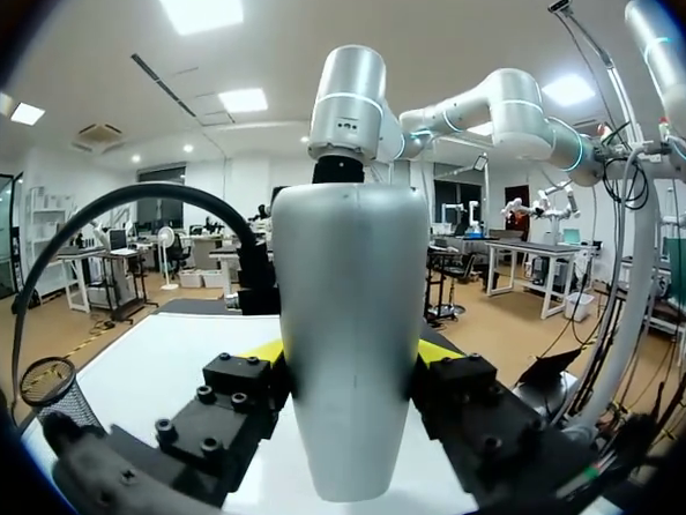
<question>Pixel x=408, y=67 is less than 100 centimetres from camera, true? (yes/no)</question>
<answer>no</answer>
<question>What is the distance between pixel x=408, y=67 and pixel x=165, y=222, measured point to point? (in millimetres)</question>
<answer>~5607 millimetres</answer>
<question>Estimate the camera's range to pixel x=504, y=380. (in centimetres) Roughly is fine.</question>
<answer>~119 centimetres</answer>
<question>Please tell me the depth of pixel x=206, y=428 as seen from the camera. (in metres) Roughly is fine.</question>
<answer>~0.05 metres</answer>
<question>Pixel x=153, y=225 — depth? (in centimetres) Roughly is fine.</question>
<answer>~450 centimetres</answer>
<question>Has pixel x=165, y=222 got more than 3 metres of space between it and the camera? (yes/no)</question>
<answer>yes</answer>
